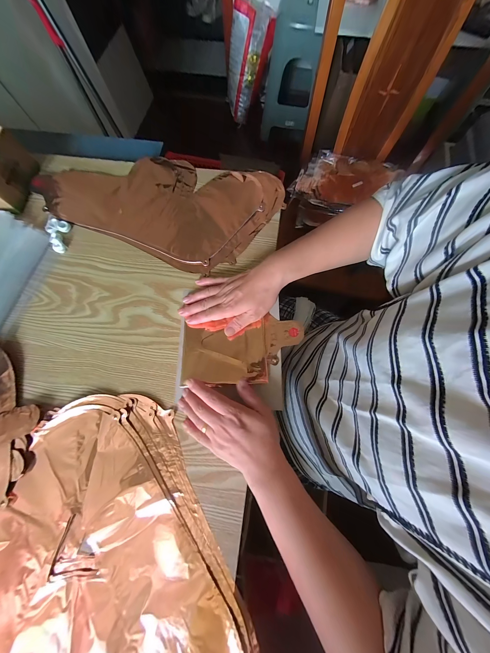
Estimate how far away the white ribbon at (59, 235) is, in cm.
39.0
